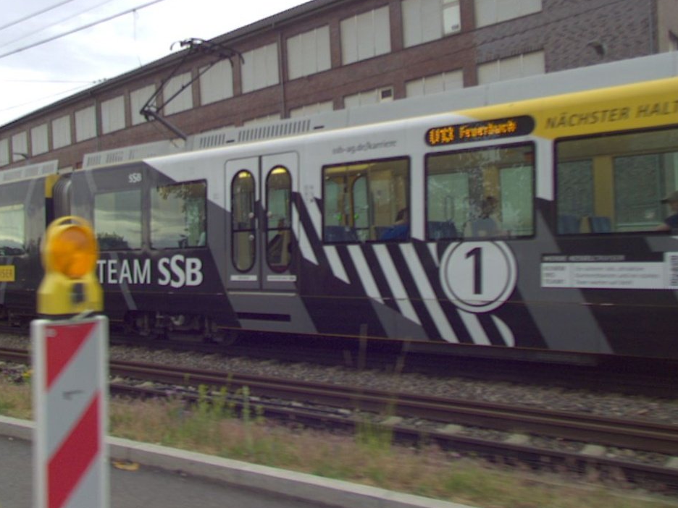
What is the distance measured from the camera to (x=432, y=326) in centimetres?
981

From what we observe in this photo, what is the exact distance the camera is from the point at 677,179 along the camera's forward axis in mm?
8203

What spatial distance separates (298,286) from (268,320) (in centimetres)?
84

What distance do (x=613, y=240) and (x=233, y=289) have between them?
581 cm

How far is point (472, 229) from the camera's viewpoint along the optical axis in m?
9.47

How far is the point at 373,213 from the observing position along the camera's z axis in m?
12.9

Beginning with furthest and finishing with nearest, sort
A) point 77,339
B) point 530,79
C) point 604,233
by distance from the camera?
point 77,339 > point 530,79 > point 604,233

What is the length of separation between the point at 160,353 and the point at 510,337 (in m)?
5.68

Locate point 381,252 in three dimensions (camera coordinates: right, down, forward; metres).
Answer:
(0.57, -0.02, 10.17)

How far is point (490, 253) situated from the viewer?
9.33 metres

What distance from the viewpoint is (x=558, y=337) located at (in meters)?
8.92

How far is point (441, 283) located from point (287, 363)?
2400mm

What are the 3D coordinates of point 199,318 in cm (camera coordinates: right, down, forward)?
(-250, 112, 1271)

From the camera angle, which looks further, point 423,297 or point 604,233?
point 423,297

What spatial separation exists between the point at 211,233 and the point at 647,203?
27.6 feet

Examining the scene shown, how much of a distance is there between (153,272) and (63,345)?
2052 mm

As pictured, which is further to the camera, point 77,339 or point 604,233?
point 77,339

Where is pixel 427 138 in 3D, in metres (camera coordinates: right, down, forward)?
(1.15, -1.49, 9.80)

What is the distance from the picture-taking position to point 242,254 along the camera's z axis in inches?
492

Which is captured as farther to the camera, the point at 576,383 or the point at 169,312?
the point at 169,312

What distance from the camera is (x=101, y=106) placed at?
5663 centimetres

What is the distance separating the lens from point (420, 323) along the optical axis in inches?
391

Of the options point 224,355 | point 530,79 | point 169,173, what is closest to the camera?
point 530,79
